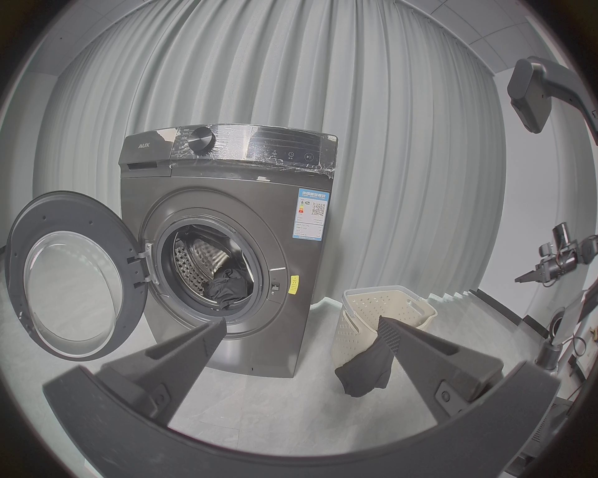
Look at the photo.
The distance between the camera and the surface at <410, 256> comes out to 1068 millimeters.
The surface at <230, 316> has a depth from the camera of 427 millimeters.
Out of the surface at <303, 103> and the surface at <267, 143>, the one further from the camera is the surface at <303, 103>.
In camera coordinates, the surface at <402, 147> has a depth of 802 millimeters.
The surface at <367, 359> sits 410 millimeters from the camera.
The camera sees the surface at <445, 209> at a depth of 969 millimeters.
The direct distance between the surface at <367, 359> and the surface at <230, 316> works out to 441 millimeters.
Measured in 3D, the distance from the surface at <402, 147> to the surface at <267, 143> is 930 millimeters.
